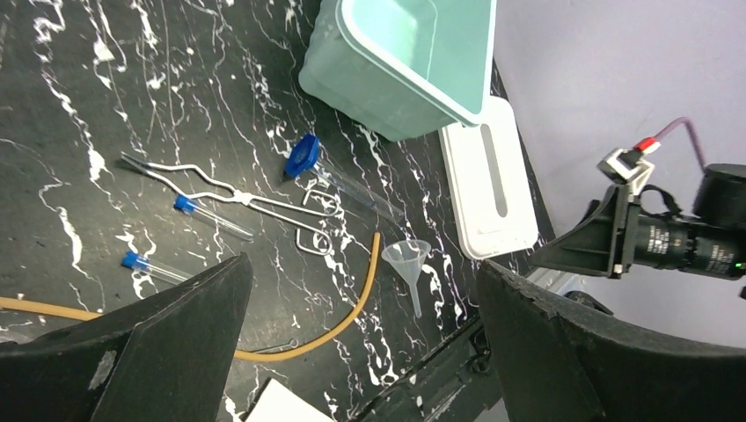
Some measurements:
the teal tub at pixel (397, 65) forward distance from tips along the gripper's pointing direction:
27.2 cm
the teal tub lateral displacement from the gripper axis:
3.3 cm to the right
